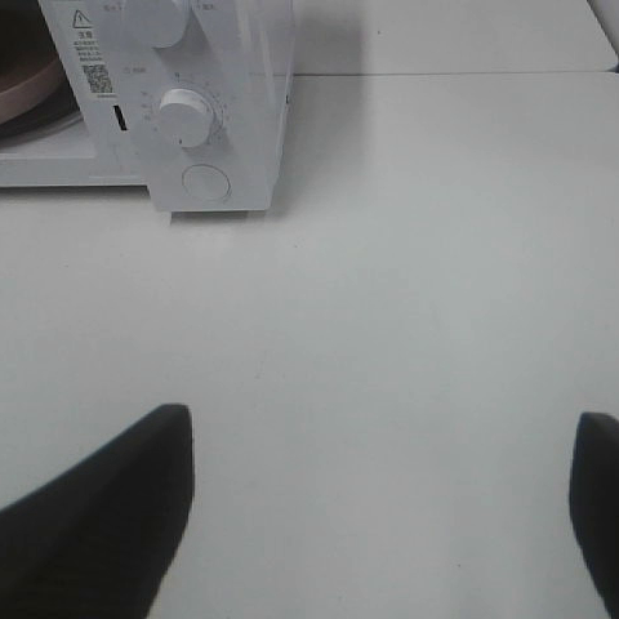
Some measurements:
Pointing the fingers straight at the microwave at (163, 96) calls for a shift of 5.7 inches to the left and 1.4 inches up.
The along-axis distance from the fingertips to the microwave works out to 14.1 inches.
